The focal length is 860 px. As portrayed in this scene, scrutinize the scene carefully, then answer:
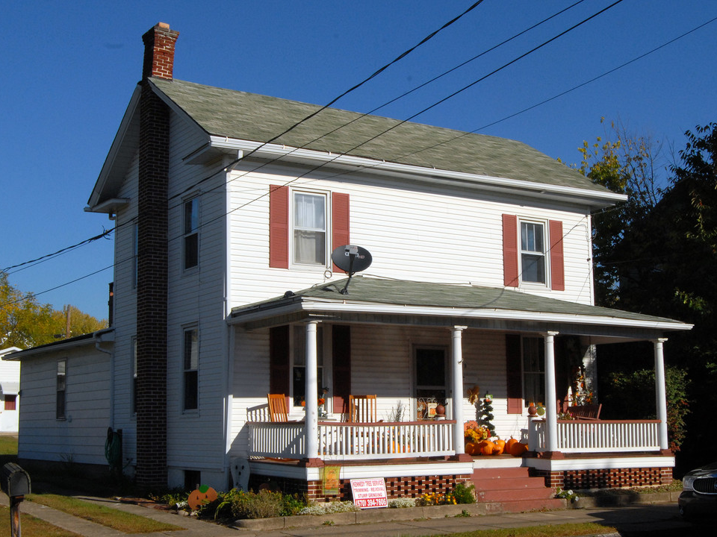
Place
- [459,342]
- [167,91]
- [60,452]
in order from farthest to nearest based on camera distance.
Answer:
[60,452] > [167,91] > [459,342]

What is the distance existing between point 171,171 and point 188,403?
192 inches

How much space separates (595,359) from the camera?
19583mm

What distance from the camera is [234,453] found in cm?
1496

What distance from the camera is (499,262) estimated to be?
18.4 m

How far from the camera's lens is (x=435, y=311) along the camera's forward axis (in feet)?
47.6

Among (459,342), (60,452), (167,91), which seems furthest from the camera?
(60,452)

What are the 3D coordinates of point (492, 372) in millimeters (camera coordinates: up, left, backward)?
(-2166, -2787, -17846)

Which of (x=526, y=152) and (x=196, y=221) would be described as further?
(x=526, y=152)

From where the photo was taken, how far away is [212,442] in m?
15.4

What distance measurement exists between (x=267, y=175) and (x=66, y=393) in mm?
9295

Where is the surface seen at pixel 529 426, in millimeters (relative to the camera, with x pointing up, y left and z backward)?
(-3013, -3240, -16300)

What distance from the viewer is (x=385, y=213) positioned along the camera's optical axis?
17219 millimetres

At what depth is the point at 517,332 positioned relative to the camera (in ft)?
58.4

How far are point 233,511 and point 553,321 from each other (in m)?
6.70

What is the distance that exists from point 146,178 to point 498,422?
8854 millimetres

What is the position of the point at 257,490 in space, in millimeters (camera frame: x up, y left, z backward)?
(-3750, 1708, -14483)

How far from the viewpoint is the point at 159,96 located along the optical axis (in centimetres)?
1782

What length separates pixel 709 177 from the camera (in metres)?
20.2

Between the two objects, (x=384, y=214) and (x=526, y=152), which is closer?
(x=384, y=214)

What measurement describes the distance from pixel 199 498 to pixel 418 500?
3583 mm

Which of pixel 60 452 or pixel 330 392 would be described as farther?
pixel 60 452

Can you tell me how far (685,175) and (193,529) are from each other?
49.6ft
